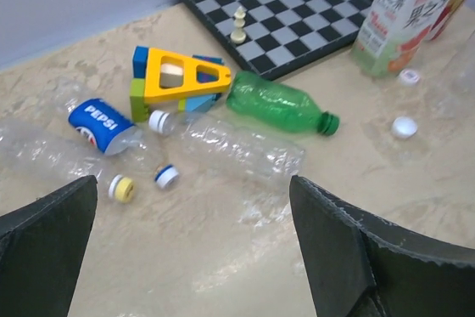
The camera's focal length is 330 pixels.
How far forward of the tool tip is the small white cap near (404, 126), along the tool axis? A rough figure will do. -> 24 centimeters.
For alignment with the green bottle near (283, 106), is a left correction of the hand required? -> No.
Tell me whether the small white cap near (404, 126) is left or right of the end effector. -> Right.
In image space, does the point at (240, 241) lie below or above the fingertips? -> Below.
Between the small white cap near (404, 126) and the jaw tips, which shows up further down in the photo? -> The jaw tips.
